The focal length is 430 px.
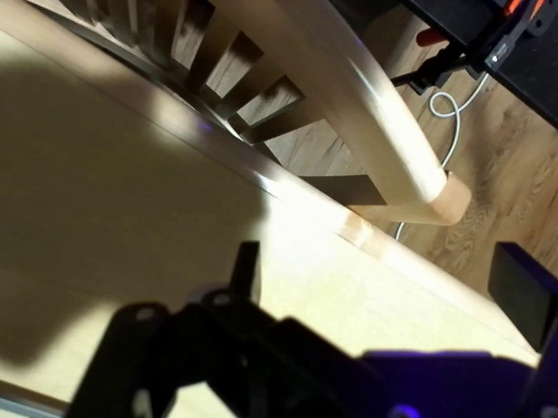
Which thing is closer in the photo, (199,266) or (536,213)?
(199,266)

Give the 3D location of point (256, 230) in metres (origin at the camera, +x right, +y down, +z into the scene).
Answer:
(-0.019, 0.018, 0.365)

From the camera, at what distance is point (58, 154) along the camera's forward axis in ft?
1.06

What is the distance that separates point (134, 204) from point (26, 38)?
137 mm

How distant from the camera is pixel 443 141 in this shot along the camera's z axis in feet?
4.28

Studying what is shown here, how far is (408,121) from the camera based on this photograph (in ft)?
0.89

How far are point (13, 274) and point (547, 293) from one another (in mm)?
349

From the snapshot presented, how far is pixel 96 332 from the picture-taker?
35.0 cm

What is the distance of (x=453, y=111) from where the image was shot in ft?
4.22

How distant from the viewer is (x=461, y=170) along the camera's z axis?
1.34 m

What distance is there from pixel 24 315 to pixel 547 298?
1.160 ft

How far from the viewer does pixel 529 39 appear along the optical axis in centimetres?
43.3

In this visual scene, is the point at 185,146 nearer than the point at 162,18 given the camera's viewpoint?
Yes

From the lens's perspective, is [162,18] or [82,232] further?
[162,18]

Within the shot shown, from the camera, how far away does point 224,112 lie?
51.6cm

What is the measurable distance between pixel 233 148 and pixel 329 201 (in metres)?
0.10

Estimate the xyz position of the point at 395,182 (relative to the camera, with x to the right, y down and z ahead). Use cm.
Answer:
(8.3, -1.9, 30.2)

